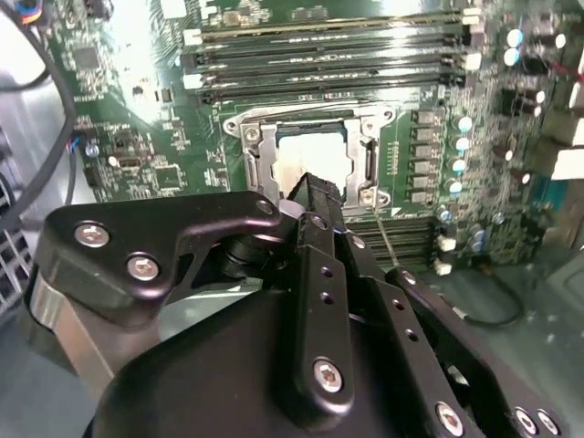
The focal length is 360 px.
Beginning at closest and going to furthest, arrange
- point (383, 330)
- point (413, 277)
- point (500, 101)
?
point (383, 330)
point (413, 277)
point (500, 101)

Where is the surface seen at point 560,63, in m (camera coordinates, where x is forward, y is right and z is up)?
(0.203, 0.153, 0.087)

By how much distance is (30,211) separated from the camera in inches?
10.03

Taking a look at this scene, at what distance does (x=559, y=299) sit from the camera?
0.685 feet

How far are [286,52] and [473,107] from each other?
11.7 centimetres

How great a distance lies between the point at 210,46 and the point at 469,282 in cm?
23.3

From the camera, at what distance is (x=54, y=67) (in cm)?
19.3

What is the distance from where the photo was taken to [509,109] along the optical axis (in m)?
0.21

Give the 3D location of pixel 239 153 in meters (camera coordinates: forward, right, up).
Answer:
(0.227, -0.032, 0.039)

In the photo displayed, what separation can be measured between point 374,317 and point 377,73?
158 millimetres

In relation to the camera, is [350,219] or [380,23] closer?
[380,23]

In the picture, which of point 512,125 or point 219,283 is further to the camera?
point 512,125

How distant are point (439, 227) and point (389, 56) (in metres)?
0.11

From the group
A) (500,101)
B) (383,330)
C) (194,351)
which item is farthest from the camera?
(500,101)

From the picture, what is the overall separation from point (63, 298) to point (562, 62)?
0.26m

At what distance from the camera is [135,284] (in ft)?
0.22

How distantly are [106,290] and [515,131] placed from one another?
0.808ft

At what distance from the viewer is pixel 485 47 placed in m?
0.20

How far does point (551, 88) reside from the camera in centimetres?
21.2

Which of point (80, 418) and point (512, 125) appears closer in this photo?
point (80, 418)

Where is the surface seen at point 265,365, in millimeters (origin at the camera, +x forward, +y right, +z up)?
(69, -5, -29)

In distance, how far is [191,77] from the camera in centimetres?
18.9

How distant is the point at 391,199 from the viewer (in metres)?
0.24
